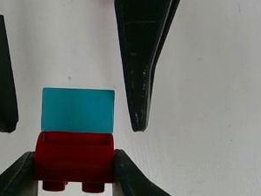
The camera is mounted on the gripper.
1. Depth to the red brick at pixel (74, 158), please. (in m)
0.131
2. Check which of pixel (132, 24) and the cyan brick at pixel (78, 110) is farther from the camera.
cyan brick at pixel (78, 110)
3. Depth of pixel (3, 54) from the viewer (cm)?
15.8
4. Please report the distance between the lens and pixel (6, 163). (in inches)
13.1
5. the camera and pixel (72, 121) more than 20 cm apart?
No.
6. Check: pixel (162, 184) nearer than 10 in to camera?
No.
